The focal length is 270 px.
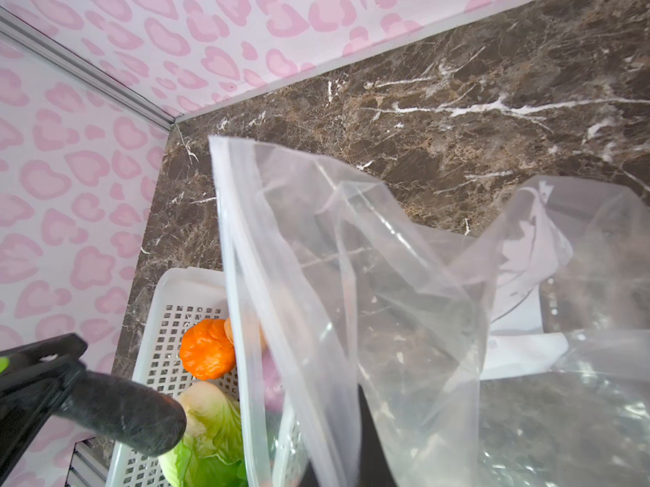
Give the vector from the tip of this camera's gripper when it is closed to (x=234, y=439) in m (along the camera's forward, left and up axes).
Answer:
(0.213, 0.104, -0.150)

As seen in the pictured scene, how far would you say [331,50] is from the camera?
0.47 meters

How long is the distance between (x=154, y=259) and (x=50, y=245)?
0.19 metres

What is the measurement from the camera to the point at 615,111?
24.4 cm

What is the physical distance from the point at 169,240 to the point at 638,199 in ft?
2.38

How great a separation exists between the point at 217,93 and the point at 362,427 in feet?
2.33

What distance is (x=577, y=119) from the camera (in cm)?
26.0

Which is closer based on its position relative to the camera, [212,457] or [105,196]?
[212,457]

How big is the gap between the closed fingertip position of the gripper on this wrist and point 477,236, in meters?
0.26

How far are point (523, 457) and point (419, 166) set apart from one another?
0.29m

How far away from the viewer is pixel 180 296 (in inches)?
16.55

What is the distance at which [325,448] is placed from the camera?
6.6 centimetres

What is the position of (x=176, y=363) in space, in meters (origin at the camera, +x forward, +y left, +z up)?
(0.422, 0.218, -0.166)

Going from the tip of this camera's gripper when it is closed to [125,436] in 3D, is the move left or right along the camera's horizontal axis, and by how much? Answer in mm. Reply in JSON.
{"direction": "left", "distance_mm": 144}

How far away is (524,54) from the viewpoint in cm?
30.0

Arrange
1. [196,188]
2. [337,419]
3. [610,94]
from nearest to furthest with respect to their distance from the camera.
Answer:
[337,419] < [610,94] < [196,188]

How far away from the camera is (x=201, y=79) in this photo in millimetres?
599

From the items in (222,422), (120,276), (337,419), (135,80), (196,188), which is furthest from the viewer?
(120,276)

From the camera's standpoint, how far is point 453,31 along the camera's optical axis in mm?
355

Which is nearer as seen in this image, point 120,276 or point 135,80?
point 135,80

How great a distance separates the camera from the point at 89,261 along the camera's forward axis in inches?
25.71

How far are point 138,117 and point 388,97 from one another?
0.65m

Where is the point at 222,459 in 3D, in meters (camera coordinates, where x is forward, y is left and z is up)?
(0.284, 0.102, -0.205)

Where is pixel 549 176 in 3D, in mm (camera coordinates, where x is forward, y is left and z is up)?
(262, -229, 64)

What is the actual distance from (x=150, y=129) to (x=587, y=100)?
0.88 metres

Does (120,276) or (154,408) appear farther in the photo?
(120,276)

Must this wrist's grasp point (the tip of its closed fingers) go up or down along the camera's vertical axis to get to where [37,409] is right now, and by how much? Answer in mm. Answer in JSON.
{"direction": "down", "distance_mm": 44}
